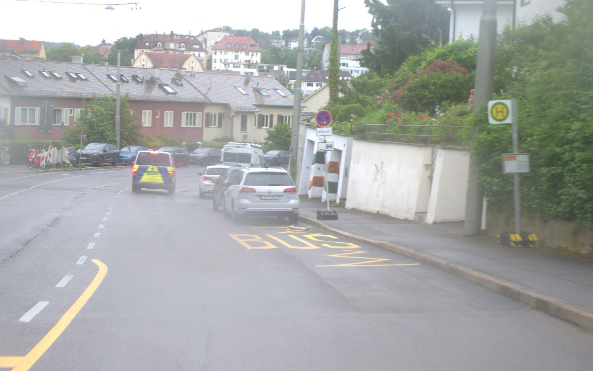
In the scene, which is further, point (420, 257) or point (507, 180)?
point (507, 180)

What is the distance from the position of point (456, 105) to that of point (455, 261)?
1664cm

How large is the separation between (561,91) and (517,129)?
3.08 metres

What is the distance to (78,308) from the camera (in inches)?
461

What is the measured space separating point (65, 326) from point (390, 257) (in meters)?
8.29

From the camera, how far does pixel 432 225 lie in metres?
24.6

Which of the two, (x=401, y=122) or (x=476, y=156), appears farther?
(x=401, y=122)

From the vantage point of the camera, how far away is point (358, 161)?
1428 inches

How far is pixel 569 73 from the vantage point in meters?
17.6

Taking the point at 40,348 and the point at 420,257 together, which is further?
the point at 420,257

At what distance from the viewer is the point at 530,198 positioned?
19041 mm

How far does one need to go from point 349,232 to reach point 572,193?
24.0ft

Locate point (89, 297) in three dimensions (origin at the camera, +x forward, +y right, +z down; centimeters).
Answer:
(1257, -243, 137)

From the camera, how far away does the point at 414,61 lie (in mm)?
57088

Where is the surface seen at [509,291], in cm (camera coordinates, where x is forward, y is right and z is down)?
(1263, 257, 130)

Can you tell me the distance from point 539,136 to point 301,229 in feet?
26.4

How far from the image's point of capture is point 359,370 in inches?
322

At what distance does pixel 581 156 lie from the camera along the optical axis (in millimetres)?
16357

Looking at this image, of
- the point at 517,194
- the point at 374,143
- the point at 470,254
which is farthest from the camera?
the point at 374,143

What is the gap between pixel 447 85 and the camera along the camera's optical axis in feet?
111

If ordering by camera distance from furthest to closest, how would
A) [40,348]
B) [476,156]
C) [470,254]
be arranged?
[476,156] > [470,254] > [40,348]

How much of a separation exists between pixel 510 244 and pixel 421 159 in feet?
30.7

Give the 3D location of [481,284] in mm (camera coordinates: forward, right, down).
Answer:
(13677, 2415, 1314)
